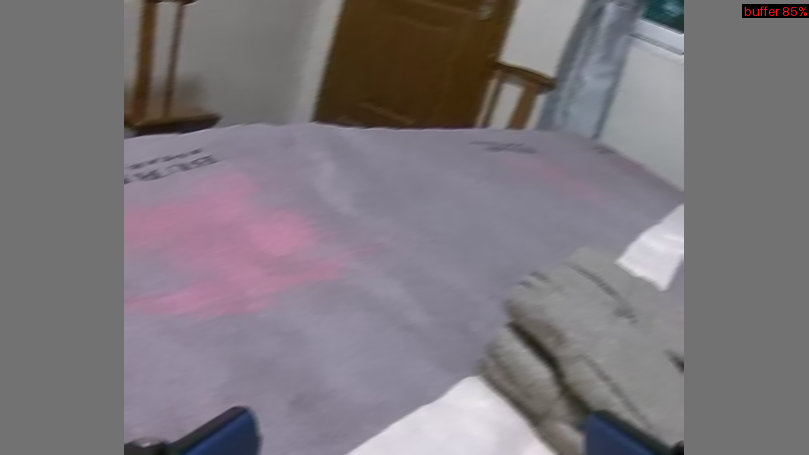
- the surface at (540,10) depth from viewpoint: 172.6cm
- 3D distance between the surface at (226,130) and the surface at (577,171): 55.9cm
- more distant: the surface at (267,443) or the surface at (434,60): The surface at (434,60)
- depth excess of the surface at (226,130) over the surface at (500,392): 20.0cm
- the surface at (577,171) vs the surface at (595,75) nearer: The surface at (577,171)
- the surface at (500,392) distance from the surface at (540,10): 182.0cm
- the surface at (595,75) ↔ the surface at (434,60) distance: 67.8cm
